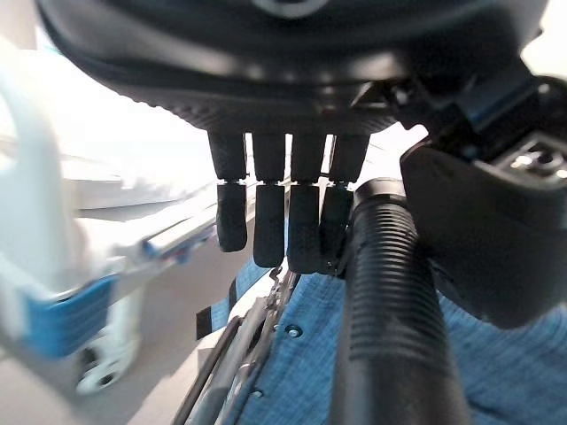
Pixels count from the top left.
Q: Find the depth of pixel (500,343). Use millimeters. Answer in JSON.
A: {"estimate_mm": 165}
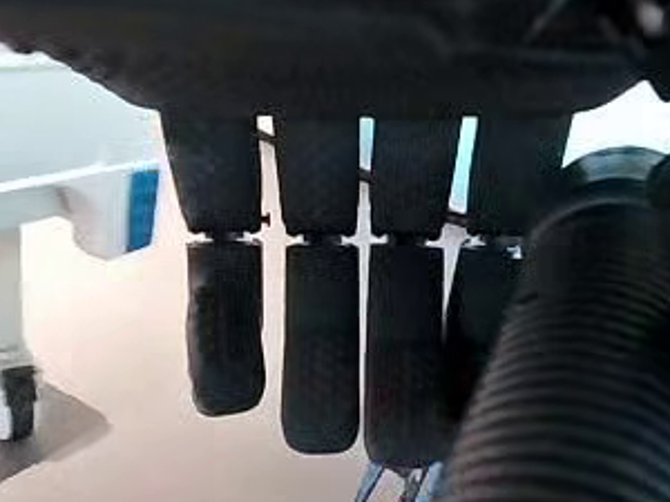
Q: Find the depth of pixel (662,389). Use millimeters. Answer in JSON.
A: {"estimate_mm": 56}
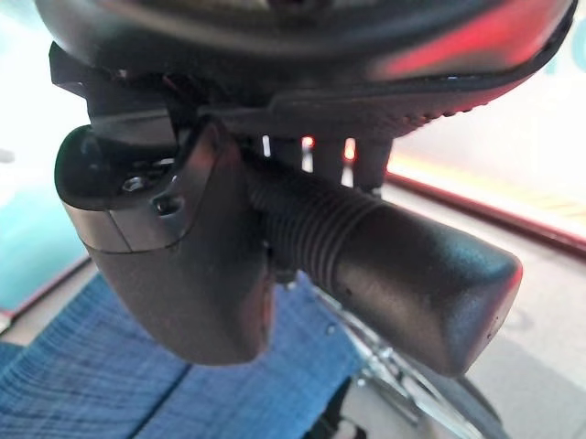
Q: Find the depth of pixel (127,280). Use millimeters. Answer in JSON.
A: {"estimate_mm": 63}
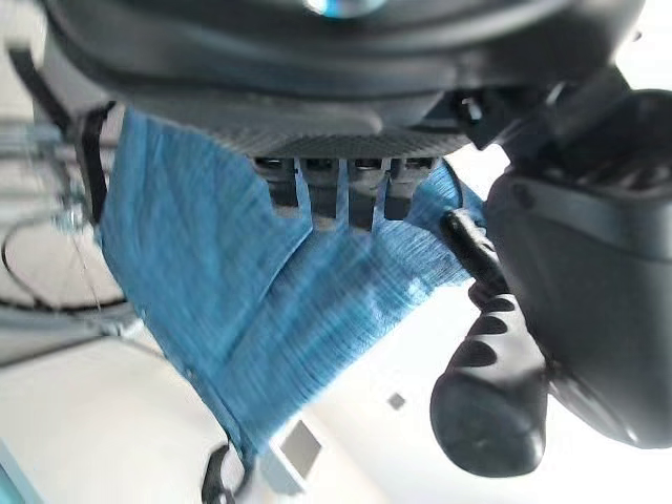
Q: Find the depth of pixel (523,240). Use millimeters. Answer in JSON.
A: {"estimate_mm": 80}
